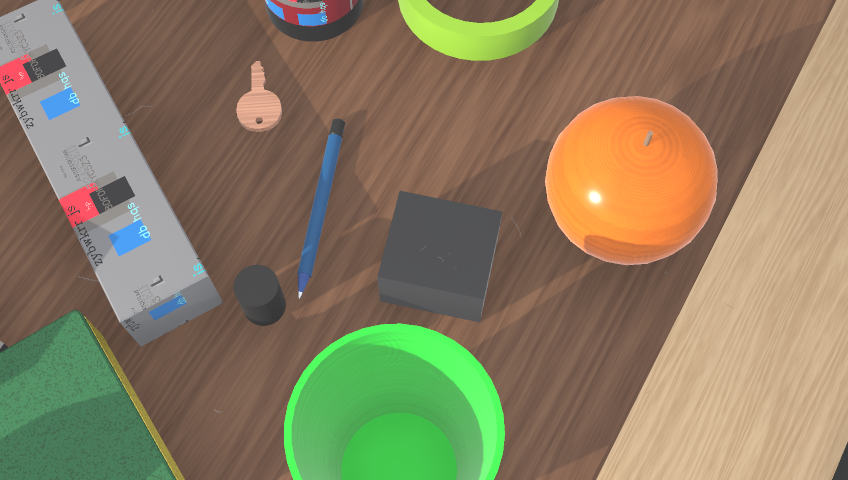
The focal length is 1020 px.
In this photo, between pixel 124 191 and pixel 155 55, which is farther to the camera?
pixel 155 55

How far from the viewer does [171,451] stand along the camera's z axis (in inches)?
19.18

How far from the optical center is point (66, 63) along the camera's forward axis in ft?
1.721

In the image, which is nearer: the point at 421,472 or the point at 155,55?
the point at 421,472

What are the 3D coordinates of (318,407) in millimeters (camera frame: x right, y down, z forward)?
(-44, 71, 430)

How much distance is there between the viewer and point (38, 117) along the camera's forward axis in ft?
1.681

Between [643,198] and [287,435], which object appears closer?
[287,435]

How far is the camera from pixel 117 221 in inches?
19.30

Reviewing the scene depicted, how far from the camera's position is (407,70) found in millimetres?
570

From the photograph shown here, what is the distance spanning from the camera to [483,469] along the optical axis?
409mm

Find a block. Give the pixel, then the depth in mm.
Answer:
(439, 256), 489 mm

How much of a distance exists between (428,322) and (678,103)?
187mm

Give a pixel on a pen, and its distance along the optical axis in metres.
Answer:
(320,204), 0.530 metres

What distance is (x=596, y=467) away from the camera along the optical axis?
485 mm

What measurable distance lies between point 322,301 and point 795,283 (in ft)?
3.746

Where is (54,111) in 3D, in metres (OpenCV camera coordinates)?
(-0.186, -0.065, 0.514)

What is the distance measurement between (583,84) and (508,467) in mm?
217

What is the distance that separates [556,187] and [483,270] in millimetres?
53

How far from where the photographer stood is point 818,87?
1620 mm
